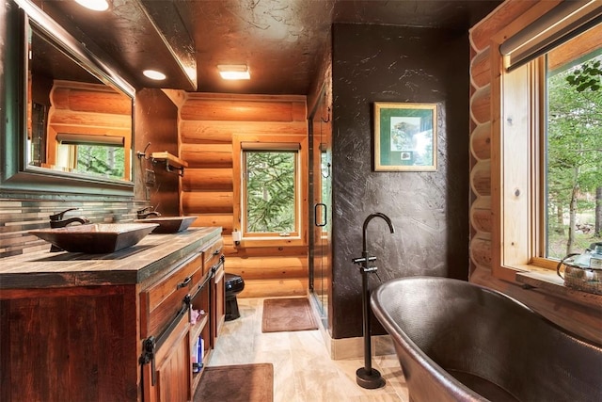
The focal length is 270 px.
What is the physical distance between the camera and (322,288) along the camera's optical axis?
8.36 ft

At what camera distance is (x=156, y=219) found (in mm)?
1874

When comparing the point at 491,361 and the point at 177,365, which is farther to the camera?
the point at 491,361

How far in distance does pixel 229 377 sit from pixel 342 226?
129 cm

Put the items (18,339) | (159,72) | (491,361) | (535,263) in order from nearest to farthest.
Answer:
1. (18,339)
2. (491,361)
3. (535,263)
4. (159,72)

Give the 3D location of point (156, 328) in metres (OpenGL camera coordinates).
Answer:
(-0.55, -0.48, -1.02)

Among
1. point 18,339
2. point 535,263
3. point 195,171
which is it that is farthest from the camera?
point 195,171

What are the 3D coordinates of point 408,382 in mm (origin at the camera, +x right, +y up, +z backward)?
(488, -822, -1217)

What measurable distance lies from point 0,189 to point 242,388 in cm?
162

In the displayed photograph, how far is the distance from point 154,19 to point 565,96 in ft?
8.10

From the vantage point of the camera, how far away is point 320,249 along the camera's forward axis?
102 inches

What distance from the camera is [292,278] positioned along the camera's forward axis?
3.29 m

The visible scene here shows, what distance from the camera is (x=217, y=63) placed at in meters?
2.51

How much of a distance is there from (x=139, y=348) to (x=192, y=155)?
259 centimetres

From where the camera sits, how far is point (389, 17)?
6.28 feet

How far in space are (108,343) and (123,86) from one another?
1835mm

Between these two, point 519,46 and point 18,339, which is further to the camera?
point 519,46

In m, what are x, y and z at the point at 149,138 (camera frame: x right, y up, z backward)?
(-1.35, 0.55, -2.39)

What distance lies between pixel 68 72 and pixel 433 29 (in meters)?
2.42

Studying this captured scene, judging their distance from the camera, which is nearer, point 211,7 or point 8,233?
point 8,233

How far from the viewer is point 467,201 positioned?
6.89ft

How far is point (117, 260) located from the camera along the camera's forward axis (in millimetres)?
1000

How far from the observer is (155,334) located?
40.1 inches
